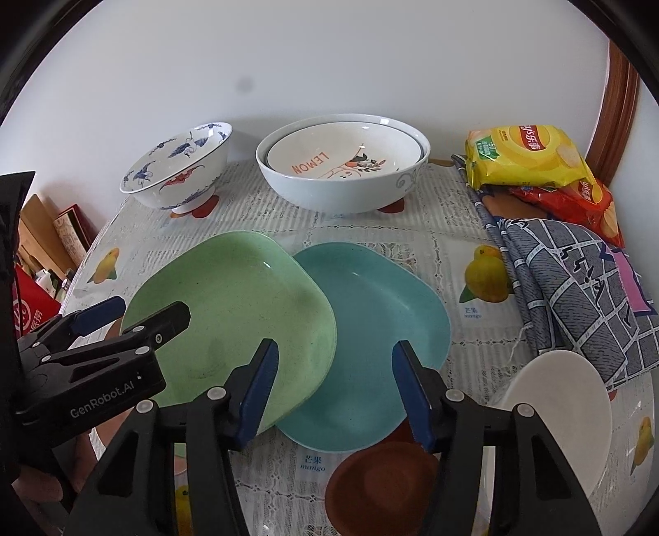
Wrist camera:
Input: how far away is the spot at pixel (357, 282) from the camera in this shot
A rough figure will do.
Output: 211 millimeters
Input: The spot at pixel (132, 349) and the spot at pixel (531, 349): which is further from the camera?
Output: the spot at pixel (531, 349)
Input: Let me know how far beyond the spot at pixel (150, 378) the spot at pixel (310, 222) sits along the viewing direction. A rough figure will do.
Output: 190 millimeters
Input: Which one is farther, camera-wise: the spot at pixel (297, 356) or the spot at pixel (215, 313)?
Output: the spot at pixel (215, 313)
